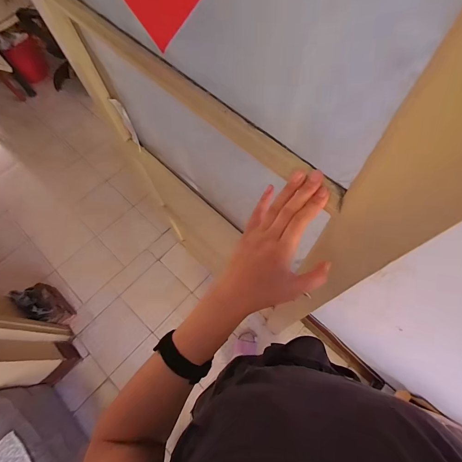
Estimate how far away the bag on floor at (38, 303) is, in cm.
133.8
